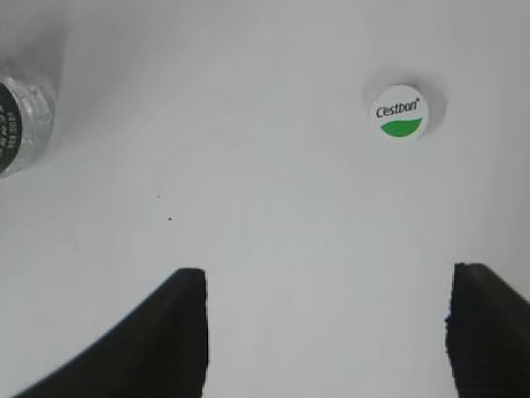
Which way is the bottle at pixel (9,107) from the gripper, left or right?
Left, judging by the image.
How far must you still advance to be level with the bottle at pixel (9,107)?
About 0.177 meters, forward only.
